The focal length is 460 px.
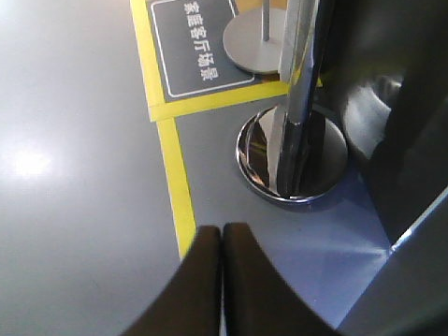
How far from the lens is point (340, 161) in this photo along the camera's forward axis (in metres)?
1.308

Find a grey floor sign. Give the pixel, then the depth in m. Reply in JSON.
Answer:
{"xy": [199, 42], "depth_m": 1.469}

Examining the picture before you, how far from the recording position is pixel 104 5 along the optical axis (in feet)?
4.891

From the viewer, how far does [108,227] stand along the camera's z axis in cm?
114.2

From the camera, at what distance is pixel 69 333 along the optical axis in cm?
101.4

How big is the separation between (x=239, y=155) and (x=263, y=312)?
1.244 m

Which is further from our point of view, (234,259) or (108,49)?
(108,49)

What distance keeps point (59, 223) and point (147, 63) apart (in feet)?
1.946

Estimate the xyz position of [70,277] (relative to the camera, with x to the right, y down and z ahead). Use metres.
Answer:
(-0.349, 0.250, 1.075)

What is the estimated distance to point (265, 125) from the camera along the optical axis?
1359 millimetres

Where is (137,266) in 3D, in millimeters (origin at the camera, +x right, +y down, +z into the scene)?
(-200, 230, 1098)

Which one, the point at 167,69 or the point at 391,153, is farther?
the point at 167,69

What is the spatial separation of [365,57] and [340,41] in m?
0.165

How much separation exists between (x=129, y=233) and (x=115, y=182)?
0.154 metres

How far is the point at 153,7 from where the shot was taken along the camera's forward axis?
1539 mm

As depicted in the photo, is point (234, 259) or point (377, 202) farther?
point (377, 202)

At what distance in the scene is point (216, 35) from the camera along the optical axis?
1499 millimetres

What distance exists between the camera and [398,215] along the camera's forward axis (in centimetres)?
111.2
